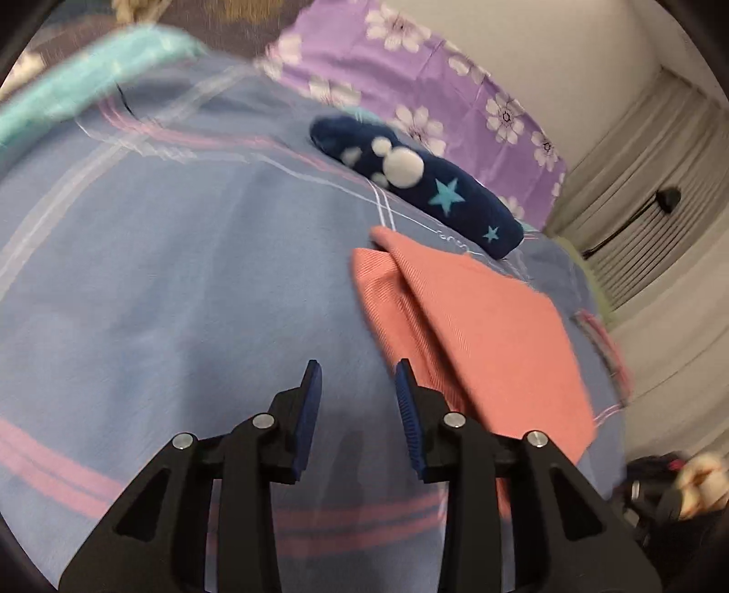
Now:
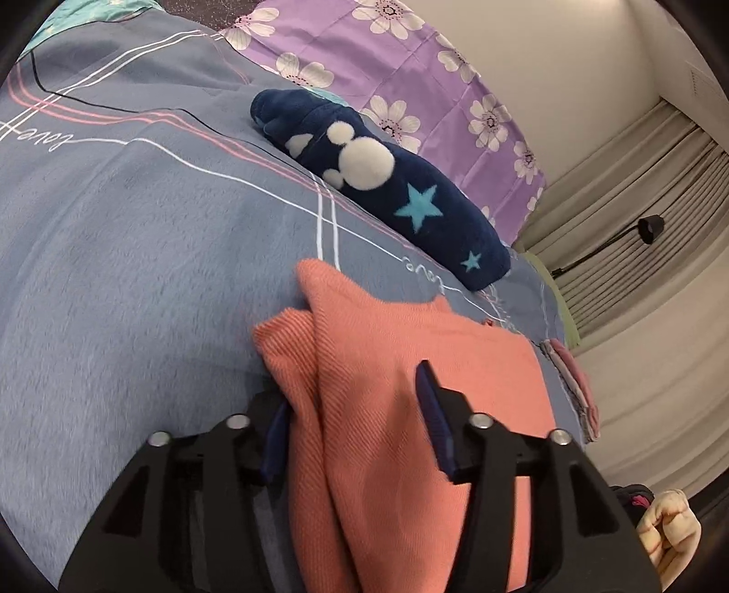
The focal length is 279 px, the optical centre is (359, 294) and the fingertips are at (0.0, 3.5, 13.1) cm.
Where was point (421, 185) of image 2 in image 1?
[446, 179]
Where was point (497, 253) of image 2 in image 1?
[511, 227]
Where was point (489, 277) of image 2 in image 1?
[507, 245]
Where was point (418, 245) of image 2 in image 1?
[448, 225]
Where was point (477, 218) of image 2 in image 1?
[492, 201]
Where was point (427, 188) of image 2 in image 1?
[450, 181]
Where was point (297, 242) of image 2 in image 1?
[370, 220]
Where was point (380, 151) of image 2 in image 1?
[412, 157]
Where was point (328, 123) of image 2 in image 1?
[371, 139]
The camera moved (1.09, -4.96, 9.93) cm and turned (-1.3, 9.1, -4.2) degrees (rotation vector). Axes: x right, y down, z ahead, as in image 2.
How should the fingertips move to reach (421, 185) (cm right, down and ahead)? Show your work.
In image 1: (446, 179)
Lens distortion: too large to triangulate
Estimated depth ≈ 28.7 cm
Right of the camera ≈ 6.9 cm
Down from the camera ≈ -12.1 cm
From the fingertips = (right, down, depth) − fingertips = (6.9, -12.1, 28.7) − (0.0, 3.5, 13.1) = (6.9, -15.6, 15.6) cm
Between the fingers? no
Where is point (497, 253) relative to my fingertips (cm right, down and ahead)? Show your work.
In image 1: (511, 227)
Lens distortion: too large to triangulate
Estimated depth ≈ 31.6 cm
Right of the camera ≈ 17.3 cm
Down from the camera ≈ -5.1 cm
From the fingertips = (right, down, depth) − fingertips = (17.3, -5.1, 31.6) − (0.0, 3.5, 13.1) = (17.3, -8.6, 18.5) cm
Between the fingers? no
